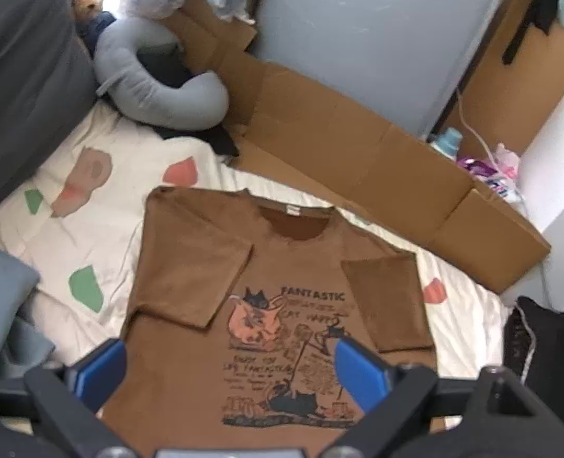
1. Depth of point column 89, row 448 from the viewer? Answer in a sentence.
It's about 56 mm away.
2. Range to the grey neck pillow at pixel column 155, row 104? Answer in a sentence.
Its depth is about 655 mm.
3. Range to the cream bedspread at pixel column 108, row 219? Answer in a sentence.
It's roughly 603 mm from the lens.
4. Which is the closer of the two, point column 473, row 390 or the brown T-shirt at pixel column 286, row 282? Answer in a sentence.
Pretty sure it's point column 473, row 390.
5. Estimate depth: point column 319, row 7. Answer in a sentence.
It's roughly 683 mm from the lens.
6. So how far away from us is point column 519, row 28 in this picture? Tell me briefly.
Around 706 mm.
